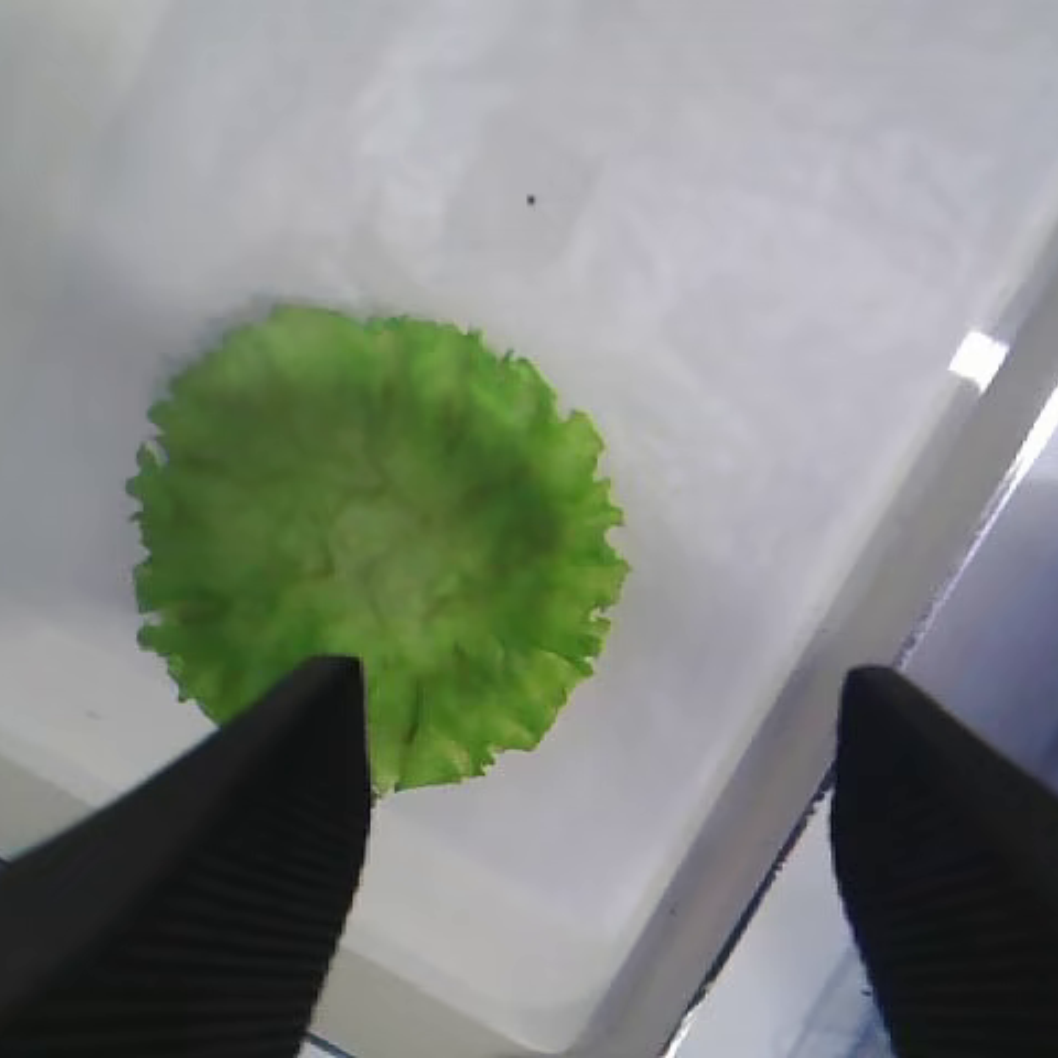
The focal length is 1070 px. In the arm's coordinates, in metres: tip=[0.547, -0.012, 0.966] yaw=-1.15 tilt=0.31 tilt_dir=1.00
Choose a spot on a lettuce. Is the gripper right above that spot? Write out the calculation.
Lettuce: at (373, 490)
Spot straight below the gripper: (708, 528)
Offset right in the picture ≈ -0.077 m
Offset up in the picture ≈ 0.009 m
Picture right, in the arm's axes = (cos(yaw), sin(yaw)) = (cos(-1.15), sin(-1.15)) = (0.408, -0.913)
Picture up, in the arm's axes = (-sin(yaw), cos(yaw)) = (0.913, 0.408)
Move = offset right × picture right + offset up × picture up = -0.077 × (0.408, -0.913) + 0.009 × (0.913, 0.408) = (-0.023, 0.074) m
Target = tip + move = (0.547, -0.012) + (-0.023, 0.074) = (0.524, 0.062) m
Distance to move = √((-0.023)² + 0.074²) = 0.077 m
Lined up (within 0.02 m)? 0.077 ≥ 0.02, so no
